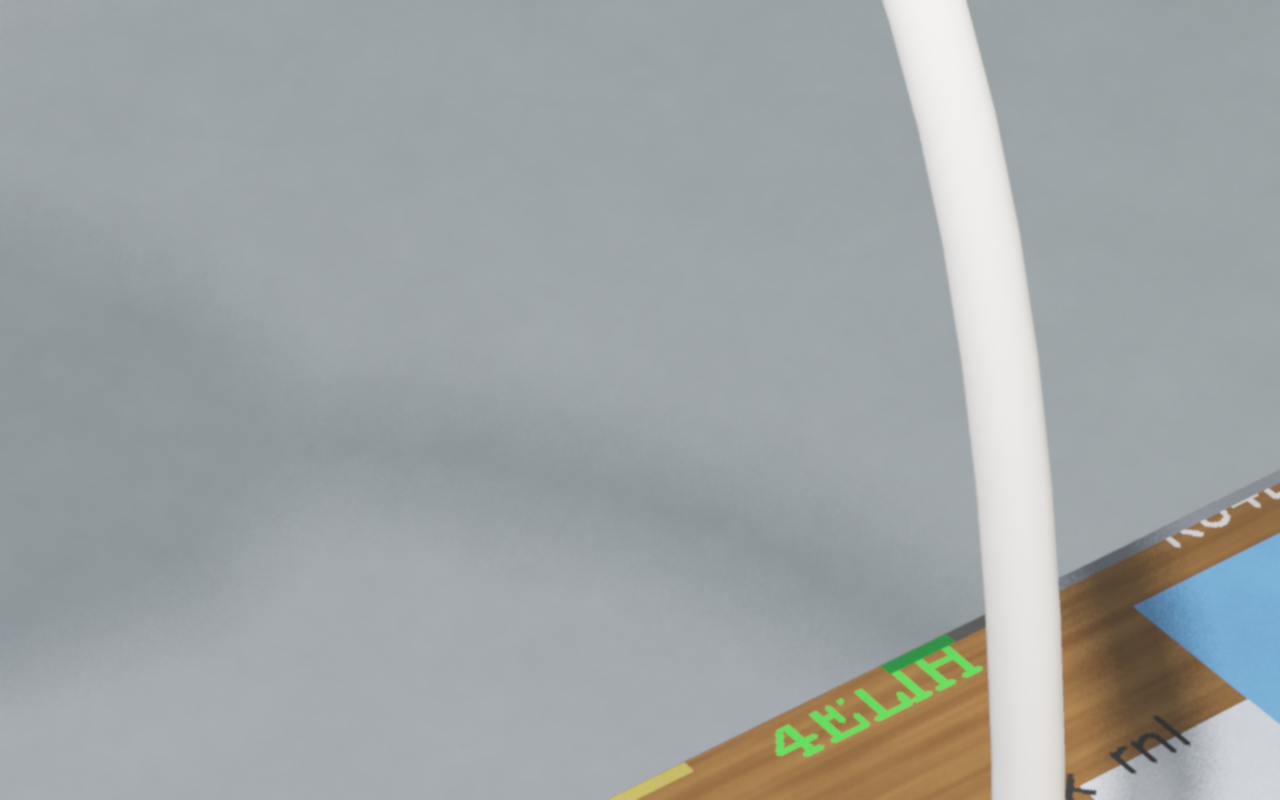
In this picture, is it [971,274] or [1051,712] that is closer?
[971,274]

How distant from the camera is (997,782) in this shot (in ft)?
2.538

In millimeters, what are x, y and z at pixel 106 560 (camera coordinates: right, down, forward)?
(-231, 70, 1962)

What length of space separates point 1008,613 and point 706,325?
1.353 meters

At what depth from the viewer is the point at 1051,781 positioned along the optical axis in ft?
2.530

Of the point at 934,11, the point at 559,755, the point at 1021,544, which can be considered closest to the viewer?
the point at 934,11

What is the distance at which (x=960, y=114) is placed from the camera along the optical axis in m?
0.698

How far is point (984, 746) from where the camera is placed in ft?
3.191

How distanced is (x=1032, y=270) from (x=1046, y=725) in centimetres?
138.3

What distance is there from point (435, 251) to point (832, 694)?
46.22 inches

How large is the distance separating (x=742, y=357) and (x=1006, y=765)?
4.313 feet

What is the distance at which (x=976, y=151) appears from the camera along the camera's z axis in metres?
0.701

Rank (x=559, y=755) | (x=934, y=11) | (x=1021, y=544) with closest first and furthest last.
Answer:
(x=934, y=11) < (x=1021, y=544) < (x=559, y=755)

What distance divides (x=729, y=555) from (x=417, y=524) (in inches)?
5.42

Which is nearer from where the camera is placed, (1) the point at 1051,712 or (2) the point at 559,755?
(1) the point at 1051,712

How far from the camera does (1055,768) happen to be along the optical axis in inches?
30.32

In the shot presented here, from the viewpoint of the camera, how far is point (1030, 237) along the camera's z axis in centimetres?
215.7

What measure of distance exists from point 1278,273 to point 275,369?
18.70 inches

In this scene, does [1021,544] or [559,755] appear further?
[559,755]

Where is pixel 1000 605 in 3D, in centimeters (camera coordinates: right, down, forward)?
(6.0, 3.4, 74.9)

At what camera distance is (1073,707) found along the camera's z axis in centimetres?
98.3

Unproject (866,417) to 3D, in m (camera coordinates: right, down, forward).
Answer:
(0.102, 0.008, 2.047)

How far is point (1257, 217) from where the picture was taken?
2172mm
